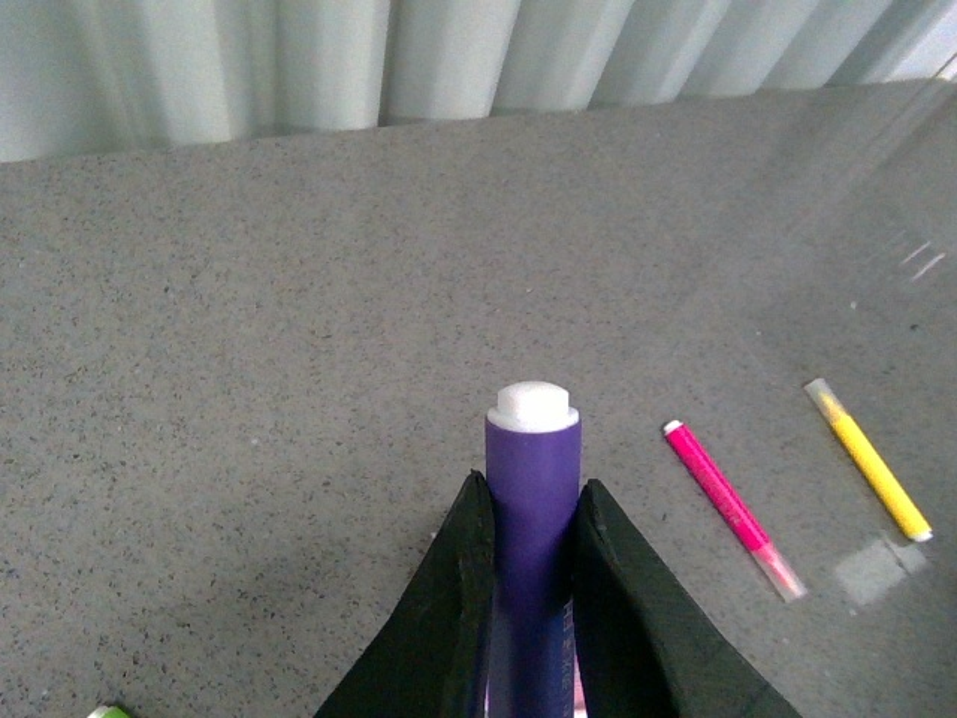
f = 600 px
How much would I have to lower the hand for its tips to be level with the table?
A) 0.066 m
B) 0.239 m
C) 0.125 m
B

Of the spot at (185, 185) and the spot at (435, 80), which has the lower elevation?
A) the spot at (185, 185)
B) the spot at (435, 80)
A

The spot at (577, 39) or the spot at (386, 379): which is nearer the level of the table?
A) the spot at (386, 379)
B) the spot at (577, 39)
A

